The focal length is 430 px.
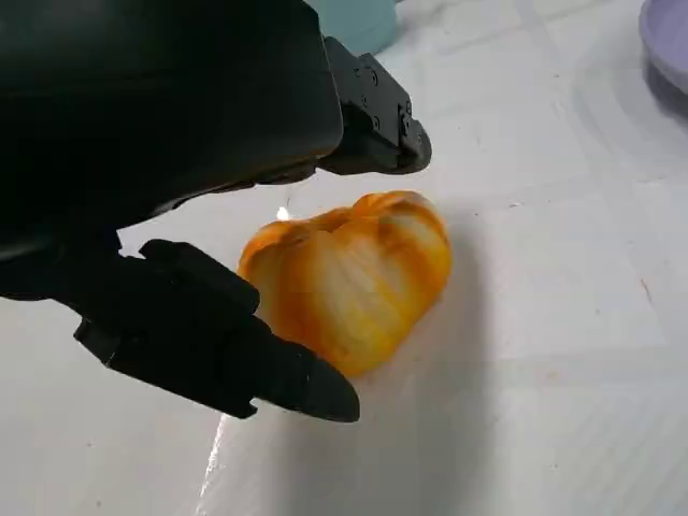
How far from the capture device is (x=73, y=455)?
0.21 metres

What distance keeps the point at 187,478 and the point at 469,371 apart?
128 millimetres

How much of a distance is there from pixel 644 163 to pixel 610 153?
1.7 cm

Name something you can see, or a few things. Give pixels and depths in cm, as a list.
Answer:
- bread (349,274): 15.7 cm

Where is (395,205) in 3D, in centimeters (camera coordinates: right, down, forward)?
(1.9, -2.2, 17.7)

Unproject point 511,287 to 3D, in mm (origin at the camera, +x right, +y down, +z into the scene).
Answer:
(70, 12, 183)

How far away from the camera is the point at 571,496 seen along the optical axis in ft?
0.42

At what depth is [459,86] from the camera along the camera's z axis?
11.80 inches

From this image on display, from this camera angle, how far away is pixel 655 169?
195 millimetres

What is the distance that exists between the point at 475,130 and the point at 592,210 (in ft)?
0.31

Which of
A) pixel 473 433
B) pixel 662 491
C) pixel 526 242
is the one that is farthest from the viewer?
pixel 526 242

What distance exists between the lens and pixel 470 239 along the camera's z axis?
0.21 m

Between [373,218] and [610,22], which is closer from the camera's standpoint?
[373,218]

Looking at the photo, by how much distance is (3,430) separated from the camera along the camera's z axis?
0.25 metres

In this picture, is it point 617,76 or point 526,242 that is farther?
point 617,76

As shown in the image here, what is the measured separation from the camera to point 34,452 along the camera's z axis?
0.23m

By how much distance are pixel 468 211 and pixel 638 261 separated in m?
0.08

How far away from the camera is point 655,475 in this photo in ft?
0.41
